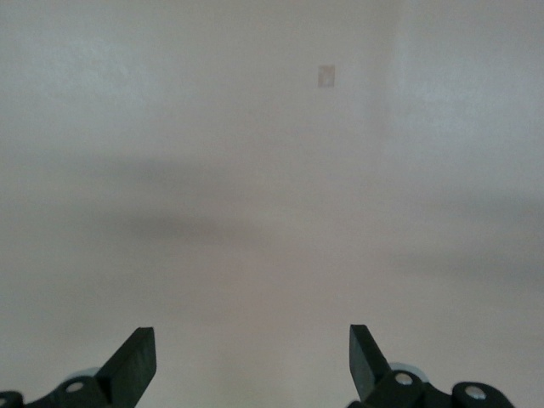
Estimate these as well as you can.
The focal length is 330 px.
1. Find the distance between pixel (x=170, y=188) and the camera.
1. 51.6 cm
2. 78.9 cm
1.
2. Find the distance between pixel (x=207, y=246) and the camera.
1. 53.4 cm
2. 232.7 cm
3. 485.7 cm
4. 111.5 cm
1.
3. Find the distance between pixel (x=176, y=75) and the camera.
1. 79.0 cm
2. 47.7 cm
2.
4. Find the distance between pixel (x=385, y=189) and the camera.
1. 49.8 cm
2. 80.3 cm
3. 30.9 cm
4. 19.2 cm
1.
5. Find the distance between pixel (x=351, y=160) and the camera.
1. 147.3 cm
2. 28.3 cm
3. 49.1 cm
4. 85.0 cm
3.
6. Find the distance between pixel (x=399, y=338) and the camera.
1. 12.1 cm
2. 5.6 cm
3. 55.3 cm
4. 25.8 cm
3.
